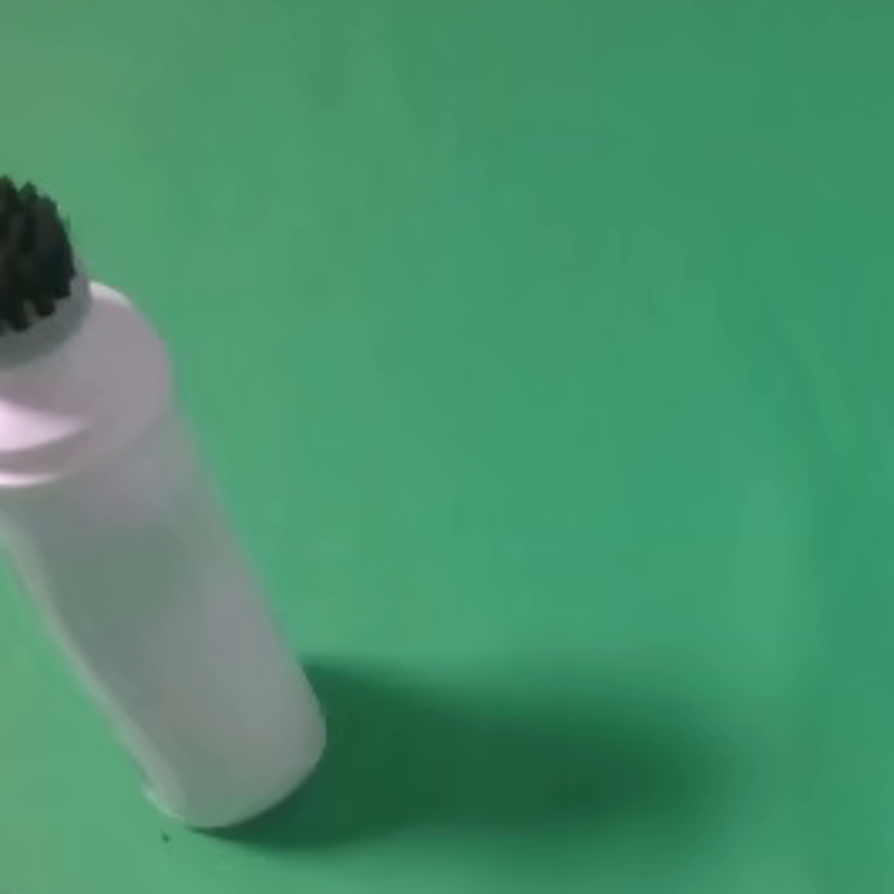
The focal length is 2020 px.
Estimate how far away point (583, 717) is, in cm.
41.5
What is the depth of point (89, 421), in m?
0.32
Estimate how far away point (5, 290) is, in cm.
30.0
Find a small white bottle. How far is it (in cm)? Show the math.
Pixel: (35, 388)
Opposite edges: (12, 557), (189, 441)
Span in the image = √((189 − 12)² + (557 − 441)²) = 212 px
True span ≈ 3.3 cm
Depth = focal length × true span / span in the image = 2020 × 3.3 / 212 = 31.4 cm
